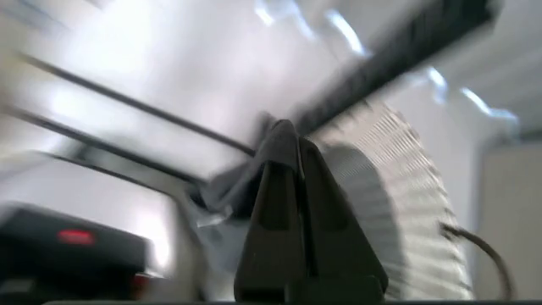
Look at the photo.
[request] Check which of the surface at (123, 79) and the surface at (413, 239) is farther from the camera.
[reply] The surface at (123, 79)
[request] Guess how far the surface at (420, 80) is from the lens.
[reply] 1.060 metres
[request] Determine whether the surface at (66, 98) is positioned at a distance of less than 2 metres from the camera. Return a boolean.
[reply] True
[request] How much distance separates the camera from the surface at (200, 38)?
[reply] 0.893 metres
